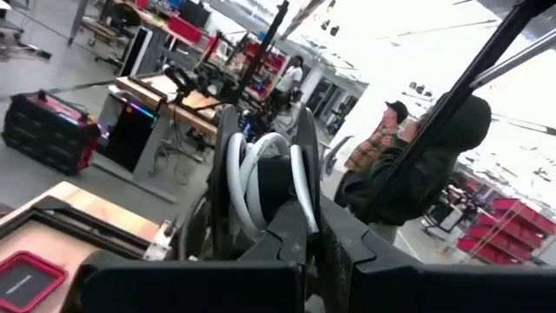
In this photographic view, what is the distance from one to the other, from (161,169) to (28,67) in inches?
84.64

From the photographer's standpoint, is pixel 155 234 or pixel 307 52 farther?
pixel 307 52

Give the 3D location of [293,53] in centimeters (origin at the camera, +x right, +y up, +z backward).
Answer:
(25.0, 196.4, -523.8)

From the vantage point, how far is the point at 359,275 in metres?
0.055

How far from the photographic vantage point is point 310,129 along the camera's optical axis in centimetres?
10.8

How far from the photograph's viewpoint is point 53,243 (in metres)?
0.686

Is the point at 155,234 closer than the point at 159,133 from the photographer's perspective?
Yes

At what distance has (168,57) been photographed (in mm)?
4070

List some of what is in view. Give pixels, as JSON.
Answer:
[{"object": "thin white cord", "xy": [254, 177]}]

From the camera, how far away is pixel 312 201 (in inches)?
3.71

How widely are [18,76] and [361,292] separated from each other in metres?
4.167

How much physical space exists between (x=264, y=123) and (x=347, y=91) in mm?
3090

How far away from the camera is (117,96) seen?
241.5cm

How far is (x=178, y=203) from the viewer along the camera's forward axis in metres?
2.595

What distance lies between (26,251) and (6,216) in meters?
0.129

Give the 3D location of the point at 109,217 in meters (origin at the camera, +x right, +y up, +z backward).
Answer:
(-0.520, -0.180, -0.849)

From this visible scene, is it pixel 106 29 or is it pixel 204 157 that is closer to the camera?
pixel 204 157

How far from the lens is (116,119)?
2.461 m
